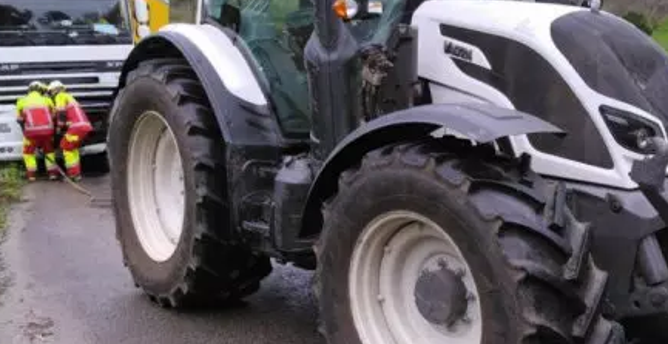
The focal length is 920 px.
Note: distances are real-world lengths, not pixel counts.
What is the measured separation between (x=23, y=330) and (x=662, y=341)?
11.4ft

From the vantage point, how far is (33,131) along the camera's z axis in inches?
468

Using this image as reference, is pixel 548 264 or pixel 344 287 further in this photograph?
pixel 344 287

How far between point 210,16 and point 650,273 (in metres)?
3.15

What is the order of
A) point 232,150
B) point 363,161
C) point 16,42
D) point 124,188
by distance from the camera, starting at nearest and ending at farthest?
point 363,161
point 232,150
point 124,188
point 16,42

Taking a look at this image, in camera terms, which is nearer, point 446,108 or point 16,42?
point 446,108

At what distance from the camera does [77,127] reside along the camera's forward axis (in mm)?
12054

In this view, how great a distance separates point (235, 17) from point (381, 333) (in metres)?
2.27

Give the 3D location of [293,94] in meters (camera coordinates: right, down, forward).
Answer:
(-0.21, -0.40, 4.82)

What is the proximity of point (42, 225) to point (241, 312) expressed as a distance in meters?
4.03

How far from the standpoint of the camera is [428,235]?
3.67m

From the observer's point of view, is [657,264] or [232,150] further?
[232,150]

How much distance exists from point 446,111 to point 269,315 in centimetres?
229

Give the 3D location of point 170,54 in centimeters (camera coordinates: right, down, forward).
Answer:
(-102, -73, 575)

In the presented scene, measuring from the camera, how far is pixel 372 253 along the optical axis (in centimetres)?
379

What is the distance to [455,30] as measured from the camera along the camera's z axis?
4068 millimetres

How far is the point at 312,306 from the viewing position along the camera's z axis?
5.52m

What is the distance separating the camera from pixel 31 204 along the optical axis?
10240mm

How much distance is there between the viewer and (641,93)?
367cm

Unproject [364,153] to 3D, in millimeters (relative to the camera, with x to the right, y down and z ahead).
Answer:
(130, -78, 3867)

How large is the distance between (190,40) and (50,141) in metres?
7.44

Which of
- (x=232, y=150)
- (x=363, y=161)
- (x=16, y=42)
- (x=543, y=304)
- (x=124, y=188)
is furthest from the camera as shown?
(x=16, y=42)

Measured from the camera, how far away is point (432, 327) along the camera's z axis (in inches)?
148
